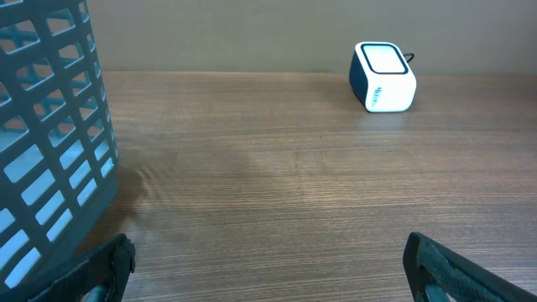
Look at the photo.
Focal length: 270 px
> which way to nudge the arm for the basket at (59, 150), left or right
left
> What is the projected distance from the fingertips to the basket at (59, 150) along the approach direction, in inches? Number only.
4.3
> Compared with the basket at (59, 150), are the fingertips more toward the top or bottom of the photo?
bottom
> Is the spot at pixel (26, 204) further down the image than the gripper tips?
no
